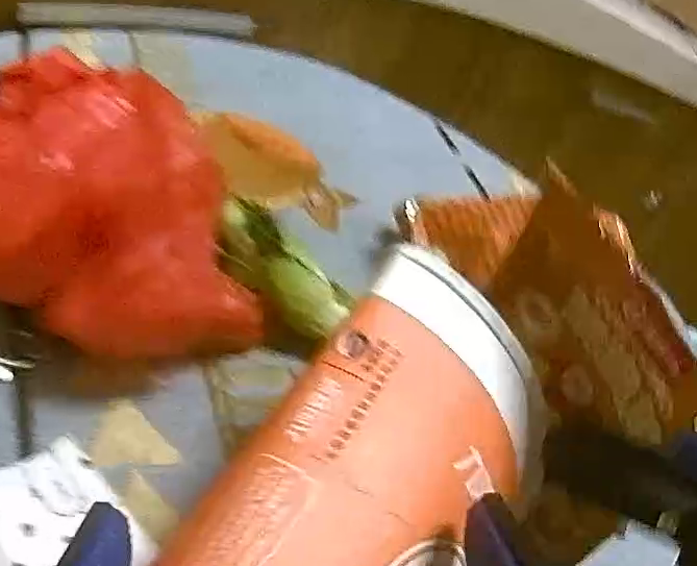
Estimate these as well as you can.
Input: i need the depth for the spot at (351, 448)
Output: About 119 mm.
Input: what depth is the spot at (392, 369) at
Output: About 132 mm.
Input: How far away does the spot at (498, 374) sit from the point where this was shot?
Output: About 145 mm.
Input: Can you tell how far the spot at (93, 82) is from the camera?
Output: About 170 mm.
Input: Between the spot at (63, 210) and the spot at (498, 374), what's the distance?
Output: About 114 mm.
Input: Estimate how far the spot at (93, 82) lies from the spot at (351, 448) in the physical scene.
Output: About 128 mm.
